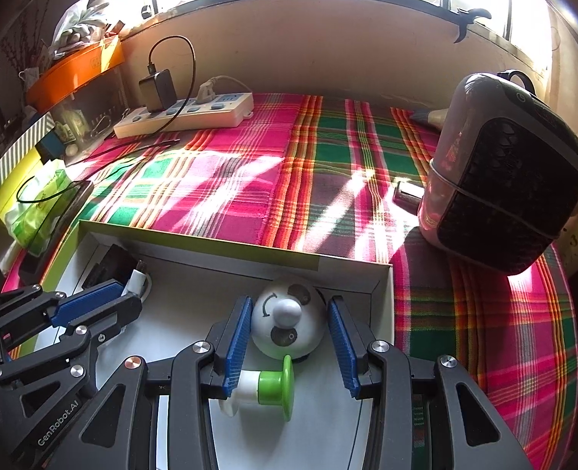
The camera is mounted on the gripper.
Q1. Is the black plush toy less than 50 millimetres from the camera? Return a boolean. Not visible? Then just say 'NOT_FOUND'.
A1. NOT_FOUND

Q2. Any white panda-faced dome toy in view? Return a boolean.
A2. True

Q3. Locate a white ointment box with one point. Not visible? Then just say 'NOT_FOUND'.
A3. NOT_FOUND

Q4. Check which of the spot at x=353, y=342 and the spot at x=388, y=286 is farther from the camera.
A4. The spot at x=388, y=286

